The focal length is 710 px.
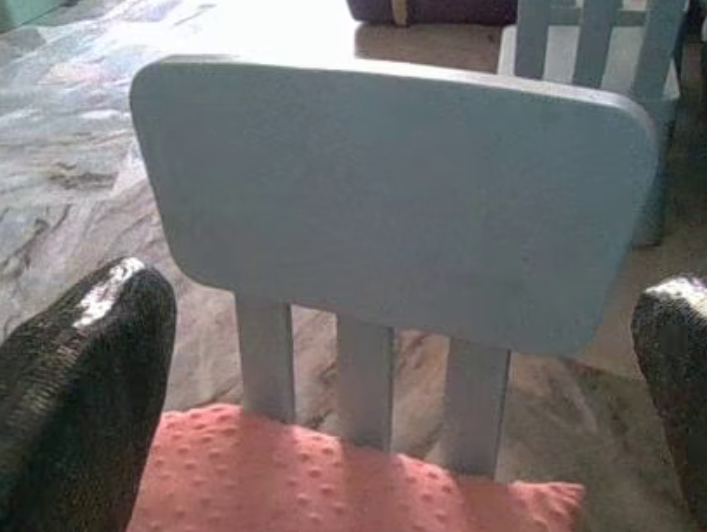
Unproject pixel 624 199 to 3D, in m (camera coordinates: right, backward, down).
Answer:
(0.168, -0.437, -0.042)

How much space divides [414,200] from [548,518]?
259 millimetres

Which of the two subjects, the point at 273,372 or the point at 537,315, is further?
the point at 273,372

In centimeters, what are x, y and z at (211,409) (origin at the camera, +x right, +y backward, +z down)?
(-12.8, -63.7, 12.9)

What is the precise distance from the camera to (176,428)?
2.032ft

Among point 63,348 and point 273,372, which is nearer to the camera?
point 63,348

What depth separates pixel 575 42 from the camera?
3.640 ft

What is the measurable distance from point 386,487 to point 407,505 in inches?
0.90

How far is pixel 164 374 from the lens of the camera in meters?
0.098

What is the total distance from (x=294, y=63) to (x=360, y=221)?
120 mm

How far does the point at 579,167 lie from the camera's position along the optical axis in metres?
0.438

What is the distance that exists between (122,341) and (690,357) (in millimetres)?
69

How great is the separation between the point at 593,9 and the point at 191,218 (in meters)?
0.748

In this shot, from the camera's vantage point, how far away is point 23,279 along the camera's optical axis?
4.501 feet

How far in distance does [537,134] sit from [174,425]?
39.5cm

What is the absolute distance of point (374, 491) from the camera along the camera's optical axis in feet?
1.778

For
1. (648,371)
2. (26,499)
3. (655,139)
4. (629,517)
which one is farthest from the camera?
(629,517)

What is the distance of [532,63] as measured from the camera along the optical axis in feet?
3.661

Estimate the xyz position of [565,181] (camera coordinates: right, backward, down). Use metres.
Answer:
(0.134, -0.445, -0.054)

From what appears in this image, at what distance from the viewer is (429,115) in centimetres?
45.7

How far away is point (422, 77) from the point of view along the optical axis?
451 mm

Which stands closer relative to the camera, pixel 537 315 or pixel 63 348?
pixel 63 348

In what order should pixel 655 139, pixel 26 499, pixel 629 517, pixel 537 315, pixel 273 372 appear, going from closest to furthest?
pixel 26 499, pixel 655 139, pixel 537 315, pixel 273 372, pixel 629 517
